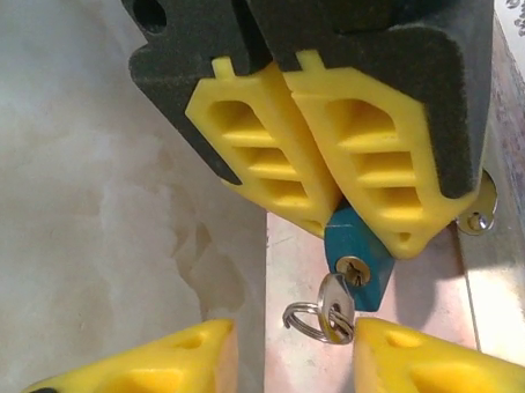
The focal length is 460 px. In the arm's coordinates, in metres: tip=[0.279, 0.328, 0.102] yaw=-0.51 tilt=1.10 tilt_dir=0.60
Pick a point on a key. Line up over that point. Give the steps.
Key: pixel (337, 301)
Where the gripper would land: (297, 340)
Gap right in the picture ≈ 0.005 m
Gap up in the picture ≈ 0.008 m
Picture right, in the arm's axes = (cos(yaw), sin(yaw)) = (cos(-0.51), sin(-0.51)) = (0.873, -0.488)
Picture up, in the arm's axes = (-sin(yaw), cos(yaw)) = (0.488, 0.873)
Move = gap right × picture right + gap up × picture up = 0.005 × (0.873, -0.488) + 0.008 × (0.488, 0.873) = (0.008, 0.005) m
Goal = tip + move = (0.279, 0.328) + (0.008, 0.005) = (0.287, 0.333) m
Distance to move = √(0.008² + 0.005²) = 0.009 m
Lined up before the move (within 0.02 m)? 0.009 < 0.02, so yes
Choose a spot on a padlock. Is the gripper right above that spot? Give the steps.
Padlock: pixel (352, 244)
Where the gripper would land: (297, 340)
Gap right in the picture ≈ 0.005 m
Gap up in the picture ≈ 0.019 m
Picture right, in the arm's axes = (cos(yaw), sin(yaw)) = (cos(-0.51), sin(-0.51)) = (0.873, -0.488)
Picture up, in the arm's axes = (-sin(yaw), cos(yaw)) = (0.488, 0.873)
Move = gap right × picture right + gap up × picture up = 0.005 × (0.873, -0.488) + 0.019 × (0.488, 0.873) = (0.014, 0.014) m
Goal = tip + move = (0.279, 0.328) + (0.014, 0.014) = (0.293, 0.342) m
Distance to move = √(0.014² + 0.014²) = 0.01980 m
Lined up (within 0.02 m)? 0.01980 < 0.02, so yes
